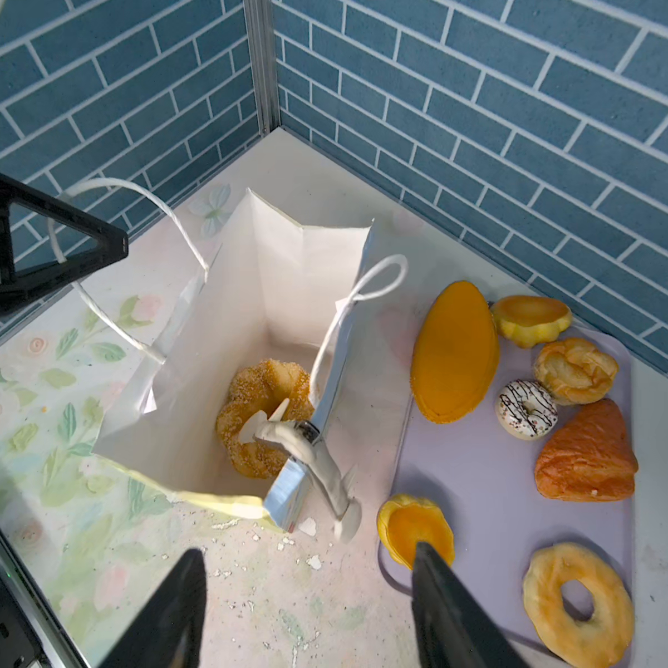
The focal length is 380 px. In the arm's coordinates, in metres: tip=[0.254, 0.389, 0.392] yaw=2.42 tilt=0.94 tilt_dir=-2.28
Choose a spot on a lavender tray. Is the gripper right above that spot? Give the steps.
Lavender tray: pixel (466, 465)
Spot straight below the gripper: (304, 559)
Offset right in the picture ≈ 0.201 m
Offset up in the picture ≈ 0.096 m
Picture right, in the arm's axes = (cos(yaw), sin(yaw)) = (cos(2.42), sin(2.42)) = (-0.751, 0.661)
Picture up, in the arm's axes = (-sin(yaw), cos(yaw)) = (-0.661, -0.751)
Move = offset right × picture right + offset up × picture up = 0.201 × (-0.751, 0.661) + 0.096 × (-0.661, -0.751) = (-0.214, 0.061) m
Target = tip + move = (0.254, 0.389) + (-0.214, 0.061) = (0.040, 0.450) m
Length of the move = √((-0.214)² + 0.061²) = 0.223 m
Lined up (within 0.02 m)? 0.223 ≥ 0.02, so no
